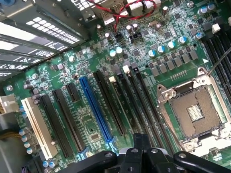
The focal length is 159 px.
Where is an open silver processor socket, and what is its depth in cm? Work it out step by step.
Location: (194, 114)
Opposite edges: (182, 83), (211, 150)
Size in pixels = √((211 - 182)² + (150 - 83)²) = 73 px
Physical size ≈ 9.1 cm
Depth = focal length × physical size / size in pixels = 159 × 9.1 / 73 = 19.8 cm
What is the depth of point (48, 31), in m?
0.145
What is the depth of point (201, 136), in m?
0.202
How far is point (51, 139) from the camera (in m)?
0.216
